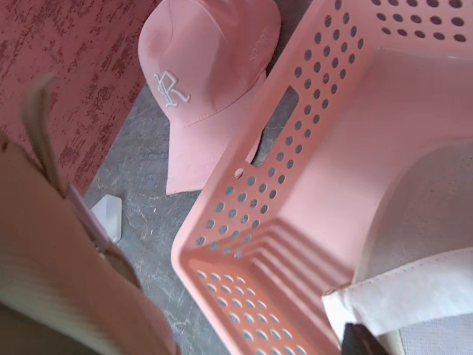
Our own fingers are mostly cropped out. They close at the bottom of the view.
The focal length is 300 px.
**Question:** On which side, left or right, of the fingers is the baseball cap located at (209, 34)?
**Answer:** Left

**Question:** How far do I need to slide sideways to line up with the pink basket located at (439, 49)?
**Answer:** Right 14.3 cm

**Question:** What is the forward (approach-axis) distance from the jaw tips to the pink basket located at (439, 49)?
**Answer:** Around 18.9 cm

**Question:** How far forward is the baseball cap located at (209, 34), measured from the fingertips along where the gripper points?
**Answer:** Around 29.2 cm

